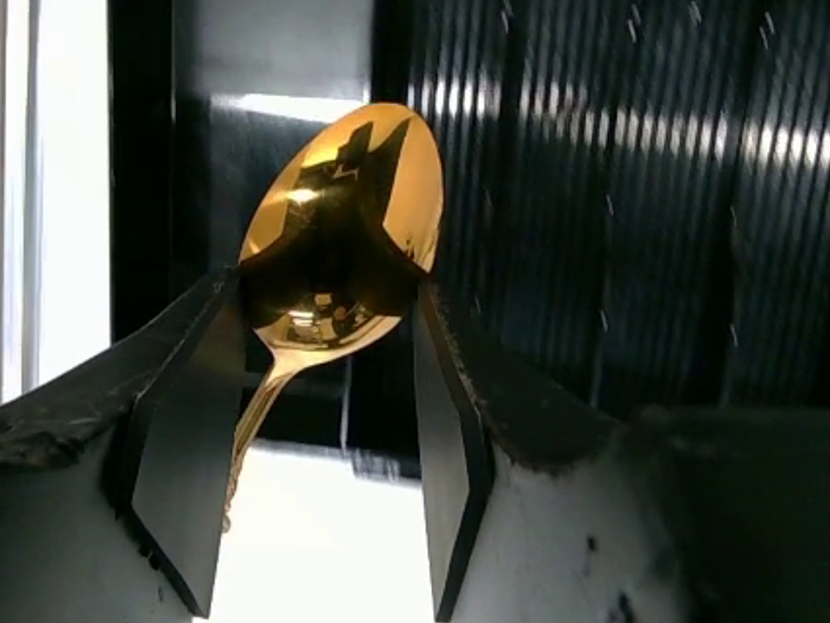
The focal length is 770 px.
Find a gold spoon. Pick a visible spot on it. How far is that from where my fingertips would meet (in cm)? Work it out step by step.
Where the fingertips would meet: at (328, 292), depth ≈ 14.9 cm
Gold spoon: at (340, 247), depth ≈ 13.8 cm
Forward = object depth − fingertip depth = 13.8 − 14.9 = -1.1 cm
Right of the fingertips ≈ 0.3 cm
Down from the fingertips ≈ -0.9 cm
Distance = √(forward² + right² + down²) = √((-1.1)² + 0.3² + (-0.9)²) = 1.5 cm
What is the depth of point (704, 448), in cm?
3.3
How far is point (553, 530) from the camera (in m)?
0.051
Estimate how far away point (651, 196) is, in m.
0.276
